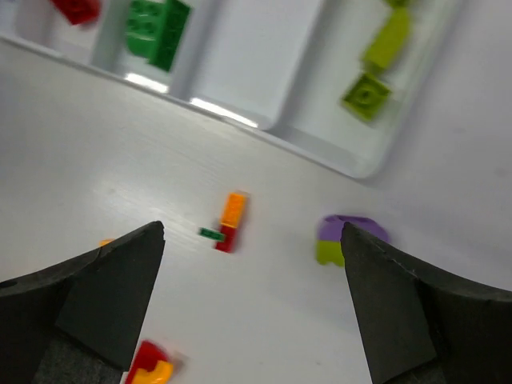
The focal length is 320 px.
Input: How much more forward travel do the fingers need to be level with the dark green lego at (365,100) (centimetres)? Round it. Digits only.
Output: 15
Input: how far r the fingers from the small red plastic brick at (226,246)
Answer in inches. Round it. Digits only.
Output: 6
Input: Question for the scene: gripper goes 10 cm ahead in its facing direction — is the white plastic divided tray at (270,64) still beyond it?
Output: Yes.
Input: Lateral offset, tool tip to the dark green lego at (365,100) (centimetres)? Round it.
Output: 9 to the right
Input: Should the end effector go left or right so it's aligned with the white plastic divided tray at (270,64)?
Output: right
